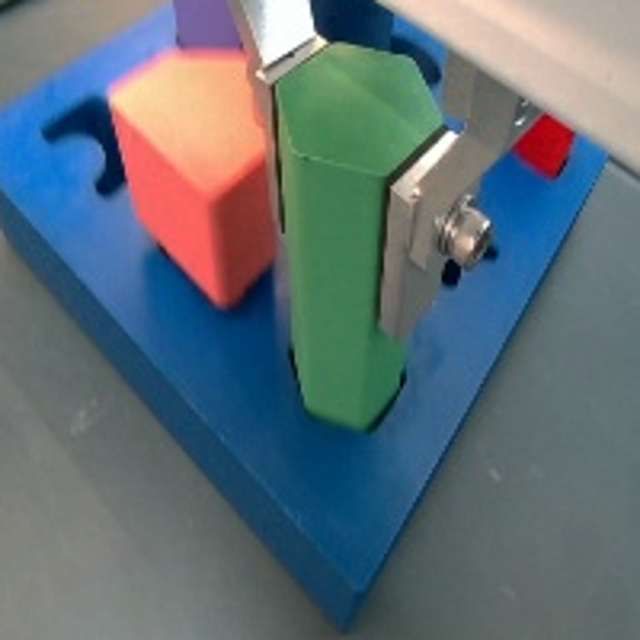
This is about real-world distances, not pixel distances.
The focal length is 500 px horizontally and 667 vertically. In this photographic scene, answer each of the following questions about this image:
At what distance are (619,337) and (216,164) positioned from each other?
22.5cm

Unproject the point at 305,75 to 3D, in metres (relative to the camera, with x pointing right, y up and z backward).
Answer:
(-0.004, 0.047, -0.130)

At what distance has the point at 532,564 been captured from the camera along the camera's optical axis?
20.6 cm

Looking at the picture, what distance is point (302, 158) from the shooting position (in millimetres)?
115

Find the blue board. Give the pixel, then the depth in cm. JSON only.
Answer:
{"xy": [312, 500], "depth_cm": 16.2}

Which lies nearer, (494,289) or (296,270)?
(296,270)

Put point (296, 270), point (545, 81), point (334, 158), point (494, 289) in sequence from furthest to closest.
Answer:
1. point (494, 289)
2. point (296, 270)
3. point (334, 158)
4. point (545, 81)

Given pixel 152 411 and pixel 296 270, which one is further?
pixel 152 411

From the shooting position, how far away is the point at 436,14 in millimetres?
79

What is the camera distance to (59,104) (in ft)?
0.791

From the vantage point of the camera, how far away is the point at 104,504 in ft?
0.679

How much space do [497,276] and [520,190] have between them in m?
0.045

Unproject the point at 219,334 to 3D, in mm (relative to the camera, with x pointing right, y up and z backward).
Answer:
(-38, -4, -188)

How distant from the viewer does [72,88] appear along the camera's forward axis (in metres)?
0.247

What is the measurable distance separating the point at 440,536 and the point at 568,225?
0.396 ft

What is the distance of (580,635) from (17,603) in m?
0.222

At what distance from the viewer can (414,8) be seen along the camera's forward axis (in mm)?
82

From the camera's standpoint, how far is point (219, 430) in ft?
0.560
